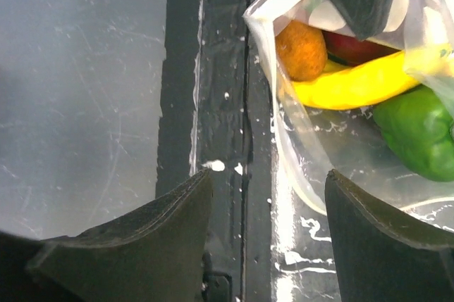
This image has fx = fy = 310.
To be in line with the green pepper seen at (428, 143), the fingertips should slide 11.0 cm to the right.
